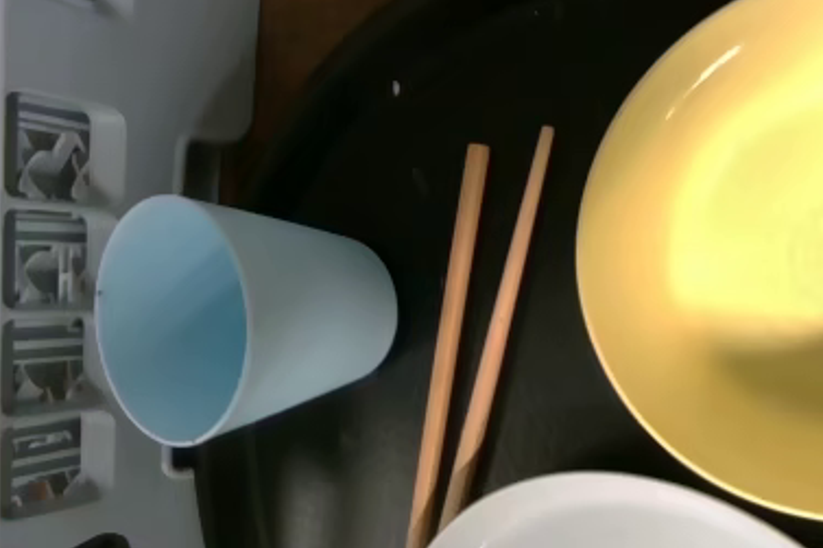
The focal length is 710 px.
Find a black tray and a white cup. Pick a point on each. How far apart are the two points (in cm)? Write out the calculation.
Black tray: at (514, 46), depth ≈ 24.4 cm
White cup: at (199, 363), depth ≈ 25.6 cm
Gap across the image ≈ 15.8 cm
Depth gap = 25.6 - 24.4 = 1.2 cm
Total distance = √(gap across the image² + depth gap²) = √(15.8² + 1.2²) = 15.8 cm
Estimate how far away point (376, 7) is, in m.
0.279
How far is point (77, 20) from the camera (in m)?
0.253
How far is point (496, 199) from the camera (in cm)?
25.1
